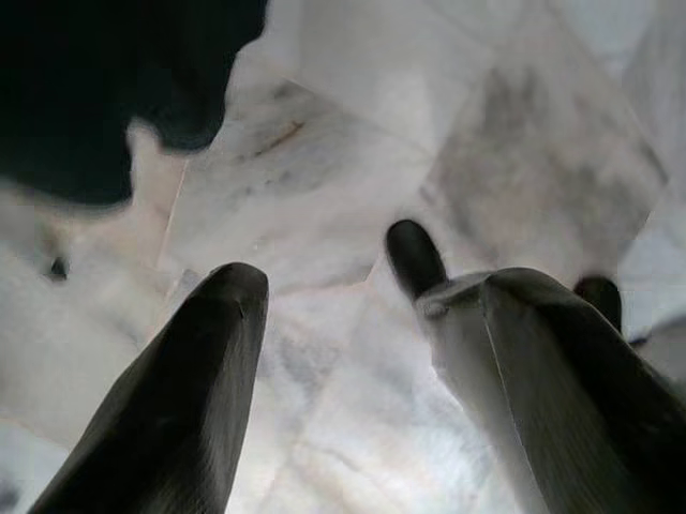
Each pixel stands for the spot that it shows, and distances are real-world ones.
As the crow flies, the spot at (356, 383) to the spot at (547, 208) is 0.38 metres.
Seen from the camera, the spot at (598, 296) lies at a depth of 0.62 metres.
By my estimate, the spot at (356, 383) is 0.65 metres from the camera.
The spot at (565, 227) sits 0.64 metres from the camera.
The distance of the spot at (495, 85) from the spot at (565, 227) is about 0.23 metres.
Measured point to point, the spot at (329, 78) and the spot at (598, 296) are 0.50 metres apart.
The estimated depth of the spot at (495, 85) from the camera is 0.63 metres.
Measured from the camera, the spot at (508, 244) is 0.64 metres away.
